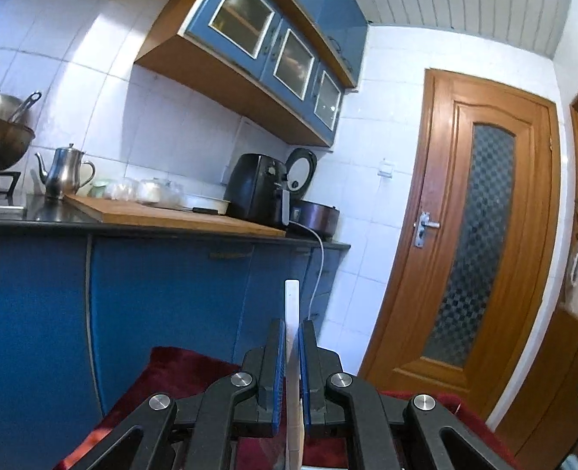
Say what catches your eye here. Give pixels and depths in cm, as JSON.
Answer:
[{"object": "dark red floral blanket", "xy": [179, 373], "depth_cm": 33.4}, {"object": "pale chopstick", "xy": [292, 308], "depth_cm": 12.2}]

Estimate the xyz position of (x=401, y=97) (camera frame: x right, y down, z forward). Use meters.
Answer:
(0.645, -0.819, 1.307)

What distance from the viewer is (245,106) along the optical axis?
1.107 m

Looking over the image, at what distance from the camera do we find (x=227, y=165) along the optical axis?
1264 millimetres

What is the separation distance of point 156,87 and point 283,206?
71.3 centimetres

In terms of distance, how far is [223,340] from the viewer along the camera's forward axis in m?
0.726

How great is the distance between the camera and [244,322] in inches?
31.42

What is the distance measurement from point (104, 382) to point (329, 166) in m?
1.458

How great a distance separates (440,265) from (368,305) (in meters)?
0.441

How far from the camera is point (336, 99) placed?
1406 millimetres

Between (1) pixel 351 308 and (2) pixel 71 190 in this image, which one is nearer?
(2) pixel 71 190

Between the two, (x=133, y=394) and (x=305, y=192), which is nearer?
(x=133, y=394)

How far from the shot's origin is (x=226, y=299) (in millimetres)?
704

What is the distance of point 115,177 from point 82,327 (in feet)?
2.061

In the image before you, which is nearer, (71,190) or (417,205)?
(71,190)

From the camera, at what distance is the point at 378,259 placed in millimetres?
1341

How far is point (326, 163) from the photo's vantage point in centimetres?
152.1

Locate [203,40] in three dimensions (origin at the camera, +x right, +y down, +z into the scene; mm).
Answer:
(-258, -598, 619)
